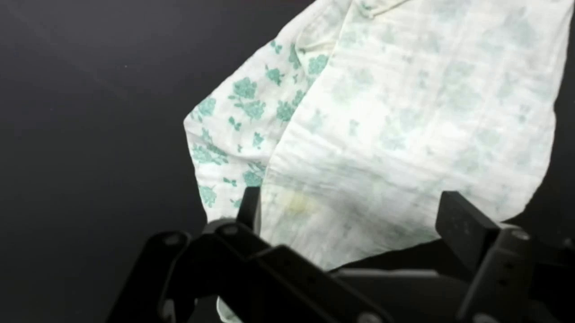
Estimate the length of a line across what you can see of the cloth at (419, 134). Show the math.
True size ≈ 21.0 cm
Endpoints: (187, 134), (553, 134)
Size in pixels = 553 − 187 = 366 px
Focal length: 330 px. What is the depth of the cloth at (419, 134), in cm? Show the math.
Depth = focal length × true size / size in pixels = 330 × 21.0 / 366 = 18.9 cm
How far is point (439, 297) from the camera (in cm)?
8.7
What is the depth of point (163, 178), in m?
0.24
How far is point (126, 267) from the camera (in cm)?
26.5
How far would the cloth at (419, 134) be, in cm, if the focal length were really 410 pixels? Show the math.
Depth = focal length × true size / size in pixels = 410 × 21.0 / 366 = 23.5 cm
